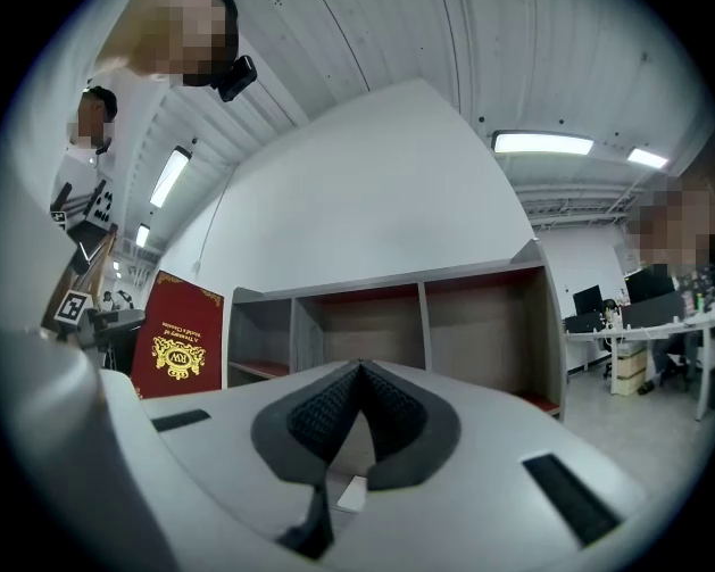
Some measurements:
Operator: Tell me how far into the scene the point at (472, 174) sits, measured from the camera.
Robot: ~43.3 cm.
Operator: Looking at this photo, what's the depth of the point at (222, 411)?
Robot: ~4.8 cm.
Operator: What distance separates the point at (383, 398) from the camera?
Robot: ~8.5 cm.
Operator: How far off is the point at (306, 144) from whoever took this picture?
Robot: ~86.4 cm.
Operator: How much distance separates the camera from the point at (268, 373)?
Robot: ~38.8 cm.
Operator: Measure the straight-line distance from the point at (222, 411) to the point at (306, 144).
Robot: ~126.3 cm.
